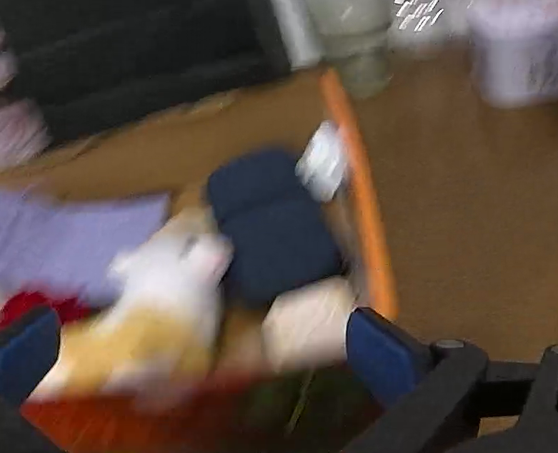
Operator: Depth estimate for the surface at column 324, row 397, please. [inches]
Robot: about 8.1 inches
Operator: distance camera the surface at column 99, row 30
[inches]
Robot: about 17.0 inches
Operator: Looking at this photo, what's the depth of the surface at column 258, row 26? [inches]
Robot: about 16.5 inches
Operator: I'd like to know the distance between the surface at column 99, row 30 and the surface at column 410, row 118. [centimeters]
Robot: about 28.1 centimeters
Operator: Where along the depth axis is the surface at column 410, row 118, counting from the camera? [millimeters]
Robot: about 414 millimeters
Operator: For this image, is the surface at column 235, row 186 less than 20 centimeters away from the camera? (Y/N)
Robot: N
